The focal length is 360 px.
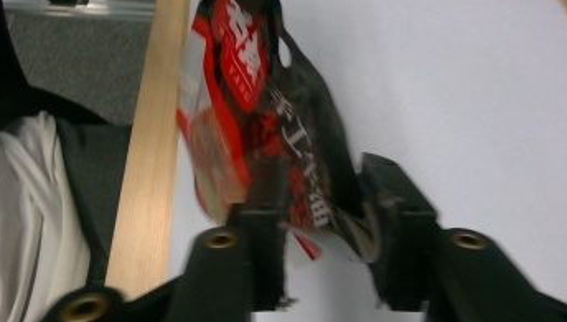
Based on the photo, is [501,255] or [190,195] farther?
[190,195]

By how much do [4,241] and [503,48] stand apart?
1.815ft

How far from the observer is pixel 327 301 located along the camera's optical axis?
275mm

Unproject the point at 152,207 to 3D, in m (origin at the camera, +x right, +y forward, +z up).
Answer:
(-0.116, 0.319, -0.041)

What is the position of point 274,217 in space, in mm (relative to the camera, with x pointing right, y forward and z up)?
(-2, 75, -12)

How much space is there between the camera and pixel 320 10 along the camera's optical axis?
43.9cm

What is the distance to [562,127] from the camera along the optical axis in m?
0.381

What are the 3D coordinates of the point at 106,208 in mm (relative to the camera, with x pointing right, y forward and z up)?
(-173, 350, -47)

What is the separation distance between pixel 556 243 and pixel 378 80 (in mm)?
229

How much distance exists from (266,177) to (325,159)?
20mm

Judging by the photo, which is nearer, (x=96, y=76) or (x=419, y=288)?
(x=419, y=288)

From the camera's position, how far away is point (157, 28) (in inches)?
16.64

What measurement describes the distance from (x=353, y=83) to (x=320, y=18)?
102mm

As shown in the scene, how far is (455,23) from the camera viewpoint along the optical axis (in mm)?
450

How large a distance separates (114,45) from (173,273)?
3.854 feet

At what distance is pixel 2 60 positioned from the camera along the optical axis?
1.403ft

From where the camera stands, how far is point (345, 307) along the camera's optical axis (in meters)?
0.274

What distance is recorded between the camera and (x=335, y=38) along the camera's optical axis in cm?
41.8

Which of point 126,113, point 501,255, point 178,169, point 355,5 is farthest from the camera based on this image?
point 126,113

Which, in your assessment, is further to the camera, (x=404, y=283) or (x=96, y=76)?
(x=96, y=76)

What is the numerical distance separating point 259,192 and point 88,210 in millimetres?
325

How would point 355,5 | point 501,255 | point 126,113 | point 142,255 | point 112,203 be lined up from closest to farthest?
point 501,255
point 142,255
point 112,203
point 355,5
point 126,113

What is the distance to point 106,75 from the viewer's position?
116.7 centimetres
